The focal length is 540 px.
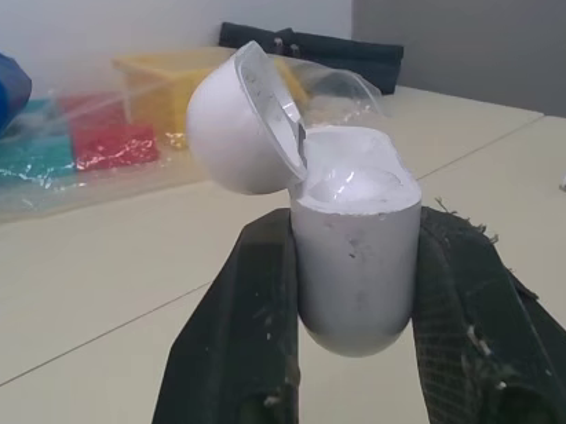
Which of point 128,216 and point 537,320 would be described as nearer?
point 537,320

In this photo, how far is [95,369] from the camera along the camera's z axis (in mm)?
238

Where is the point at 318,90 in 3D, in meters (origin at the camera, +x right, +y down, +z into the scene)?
(0.041, -0.138, 0.599)

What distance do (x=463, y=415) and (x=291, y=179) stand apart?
0.127ft

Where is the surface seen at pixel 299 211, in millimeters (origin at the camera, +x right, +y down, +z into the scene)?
(2, 0, 80)

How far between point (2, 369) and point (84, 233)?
0.122m

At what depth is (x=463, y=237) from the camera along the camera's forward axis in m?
0.079

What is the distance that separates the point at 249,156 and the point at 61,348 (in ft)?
0.682

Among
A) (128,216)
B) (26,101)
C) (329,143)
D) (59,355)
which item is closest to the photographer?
(329,143)

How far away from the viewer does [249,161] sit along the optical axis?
0.258 ft

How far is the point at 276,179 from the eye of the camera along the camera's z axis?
0.080 metres

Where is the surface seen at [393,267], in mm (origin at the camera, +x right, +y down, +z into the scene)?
(16, 8, 78)

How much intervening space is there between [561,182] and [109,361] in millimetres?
370

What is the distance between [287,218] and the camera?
0.286 ft

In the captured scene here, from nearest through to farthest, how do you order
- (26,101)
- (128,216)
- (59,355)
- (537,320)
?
1. (537,320)
2. (59,355)
3. (128,216)
4. (26,101)

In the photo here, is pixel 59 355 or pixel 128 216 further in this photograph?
pixel 128 216

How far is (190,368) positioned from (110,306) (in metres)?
0.229

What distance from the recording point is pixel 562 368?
0.061 metres

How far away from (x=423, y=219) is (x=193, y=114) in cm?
3.9

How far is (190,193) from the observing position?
1.297 feet

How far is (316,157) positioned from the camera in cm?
8.4

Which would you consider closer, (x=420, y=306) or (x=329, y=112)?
(x=420, y=306)

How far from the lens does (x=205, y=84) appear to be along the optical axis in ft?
0.264
